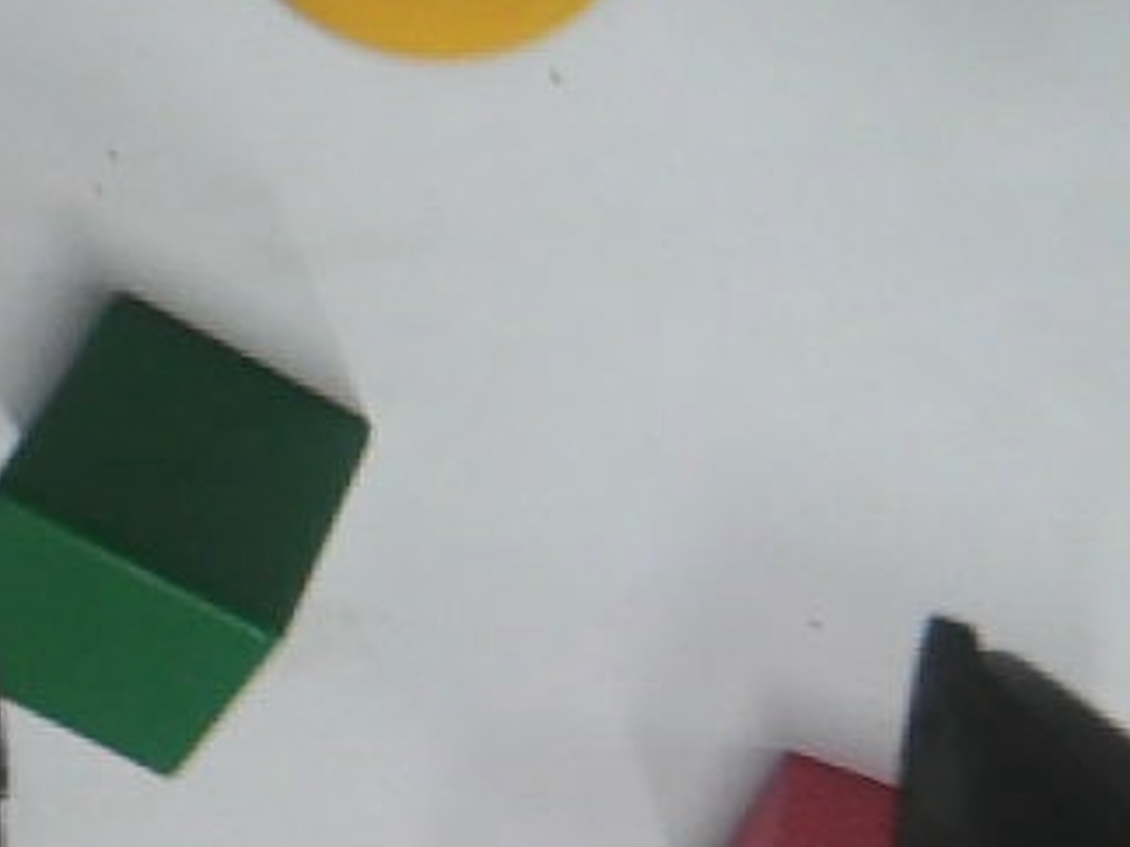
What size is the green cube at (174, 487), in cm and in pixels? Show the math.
True span ≈ 6.4 cm
Endpoints: (53, 718), (242, 359)
Apparent span = √((242 - 53)² + (718 - 359)²) = 406 px
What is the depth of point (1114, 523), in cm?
24.8
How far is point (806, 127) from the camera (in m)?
0.220
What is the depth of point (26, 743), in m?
0.370
